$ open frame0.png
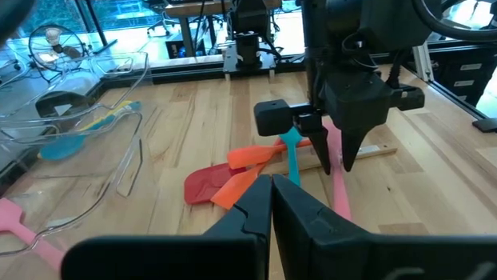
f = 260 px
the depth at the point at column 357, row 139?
29.7 centimeters

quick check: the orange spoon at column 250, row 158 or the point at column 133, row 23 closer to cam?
the orange spoon at column 250, row 158

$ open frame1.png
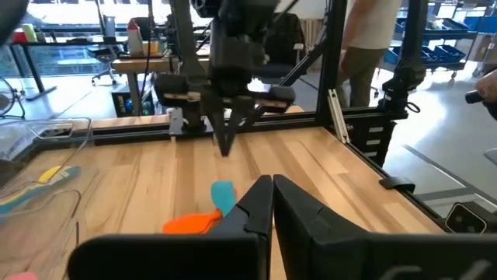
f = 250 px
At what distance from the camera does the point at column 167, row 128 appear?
67.8 centimeters

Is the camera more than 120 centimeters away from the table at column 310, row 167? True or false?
false

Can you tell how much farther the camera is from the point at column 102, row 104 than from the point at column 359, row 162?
263.9 centimeters

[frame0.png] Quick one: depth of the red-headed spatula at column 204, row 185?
33.5 centimeters

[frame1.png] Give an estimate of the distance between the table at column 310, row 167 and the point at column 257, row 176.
11.8 centimeters

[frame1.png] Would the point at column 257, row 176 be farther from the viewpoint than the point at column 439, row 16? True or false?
false

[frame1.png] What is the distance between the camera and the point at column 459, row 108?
335.3 centimeters

